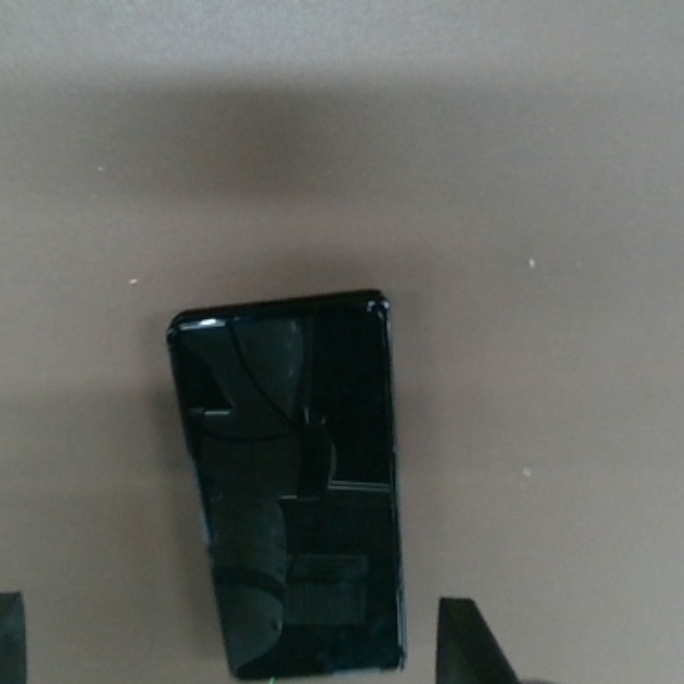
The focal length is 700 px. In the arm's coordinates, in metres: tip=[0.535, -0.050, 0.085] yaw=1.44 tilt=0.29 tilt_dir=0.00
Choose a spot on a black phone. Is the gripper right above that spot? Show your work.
Black phone: pixel (282, 381)
Where the gripper would land: (240, 445)
Error right in the picture ≈ 0.014 m
Error up in the picture ≈ 0.023 m
Picture right, in the arm's axes = (cos(yaw), sin(yaw)) = (cos(1.44), sin(1.44)) = (0.130, 0.991)
Picture up, in the arm's axes = (-sin(yaw), cos(yaw)) = (-0.991, 0.130)
Move = error right * picture right + error up * picture up = 0.014 * (0.130, 0.991) + 0.023 * (-0.991, 0.130) = (-0.021, 0.017) m
New position = tip + move = (0.535, -0.050) + (-0.021, 0.017) = (0.514, -0.033) m
Distance to move = sqrt((-0.021)^2 + 0.017^2) = 0.027 m
Lined up (within 0.02 m)? 0.027 >= 0.02, so no
